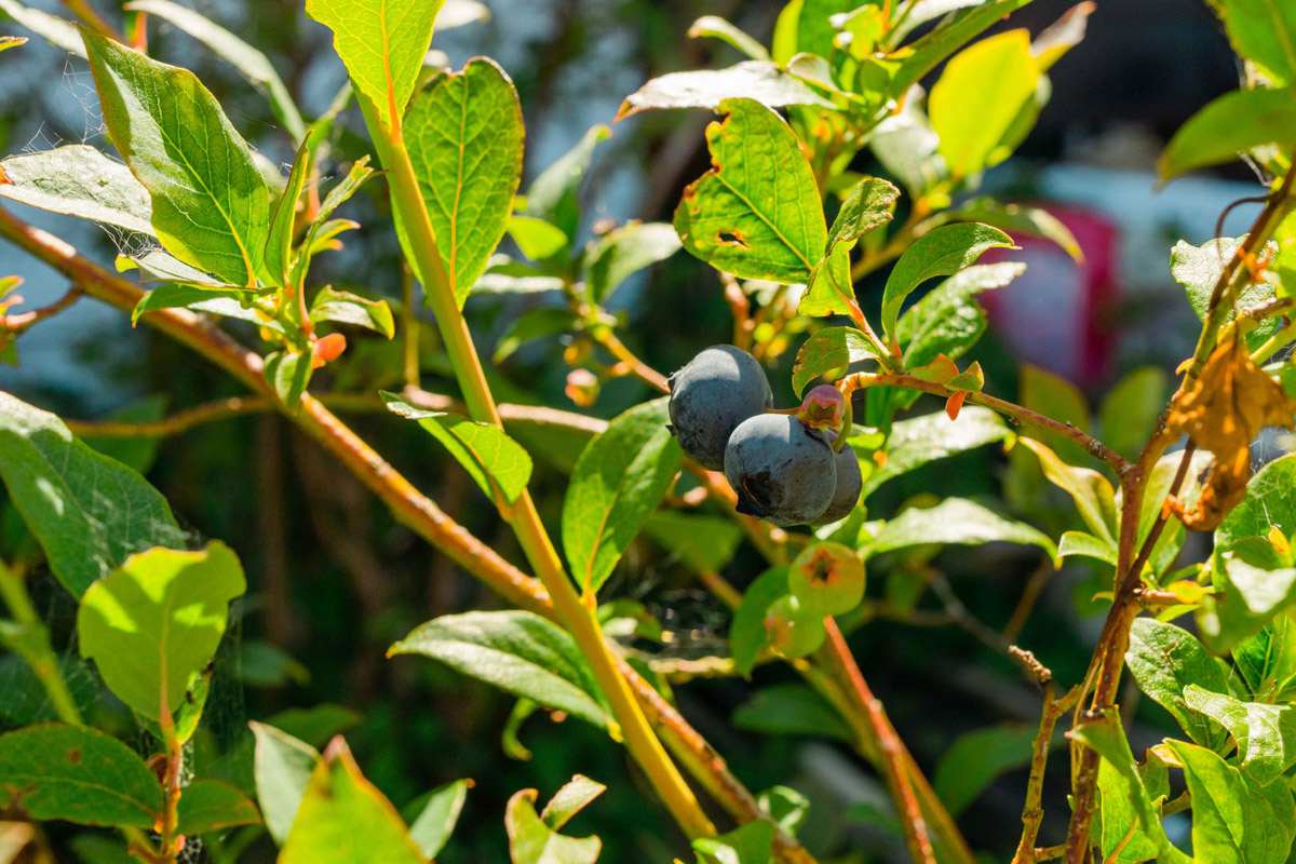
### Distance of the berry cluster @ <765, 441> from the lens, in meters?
Estimated at 0.156 meters.

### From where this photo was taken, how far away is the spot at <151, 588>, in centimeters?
Depth: 15.5 centimeters.

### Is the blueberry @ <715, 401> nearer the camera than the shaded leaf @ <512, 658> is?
yes

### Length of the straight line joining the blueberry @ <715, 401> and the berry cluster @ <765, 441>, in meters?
Around 0.014 meters.

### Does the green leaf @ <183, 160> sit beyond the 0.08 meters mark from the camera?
yes

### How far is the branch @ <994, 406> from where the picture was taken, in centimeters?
Approximately 14.7 centimeters.

